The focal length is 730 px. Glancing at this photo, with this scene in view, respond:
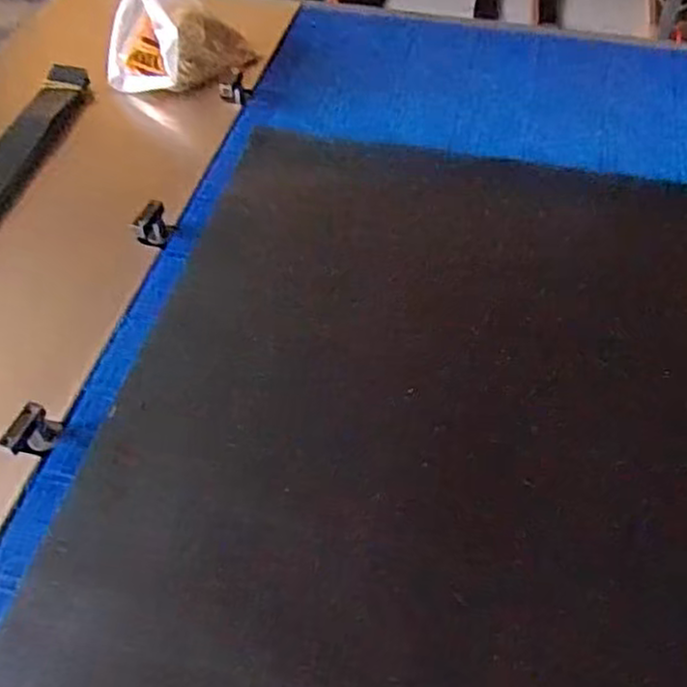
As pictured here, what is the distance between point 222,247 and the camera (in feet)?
2.817

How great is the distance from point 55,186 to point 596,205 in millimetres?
694

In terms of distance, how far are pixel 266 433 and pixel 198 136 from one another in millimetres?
502

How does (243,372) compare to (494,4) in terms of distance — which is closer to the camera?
(243,372)

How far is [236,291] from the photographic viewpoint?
0.835 m

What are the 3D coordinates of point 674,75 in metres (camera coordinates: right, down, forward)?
(0.497, -0.401, 1.084)

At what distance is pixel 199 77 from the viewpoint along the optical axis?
1051 millimetres

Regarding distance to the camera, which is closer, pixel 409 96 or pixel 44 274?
pixel 44 274

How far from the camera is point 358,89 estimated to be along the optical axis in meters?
1.078

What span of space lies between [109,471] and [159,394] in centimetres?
9.0

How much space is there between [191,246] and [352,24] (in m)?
0.508

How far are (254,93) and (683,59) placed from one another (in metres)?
0.656

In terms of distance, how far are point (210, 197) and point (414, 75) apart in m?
0.398

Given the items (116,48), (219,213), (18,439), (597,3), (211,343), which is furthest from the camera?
(597,3)

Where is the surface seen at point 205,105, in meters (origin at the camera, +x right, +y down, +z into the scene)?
(-0.206, -0.355, 1.092)

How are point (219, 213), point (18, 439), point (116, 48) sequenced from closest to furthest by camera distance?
1. point (18, 439)
2. point (219, 213)
3. point (116, 48)

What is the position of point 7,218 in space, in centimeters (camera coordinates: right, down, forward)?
(-41.7, -15.4, 91.3)

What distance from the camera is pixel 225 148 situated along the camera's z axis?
0.979 meters

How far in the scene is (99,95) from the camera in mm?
1053

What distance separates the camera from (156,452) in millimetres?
742

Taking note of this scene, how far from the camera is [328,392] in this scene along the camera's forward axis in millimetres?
852

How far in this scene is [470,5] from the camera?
2160mm

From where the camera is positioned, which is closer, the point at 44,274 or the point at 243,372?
the point at 243,372
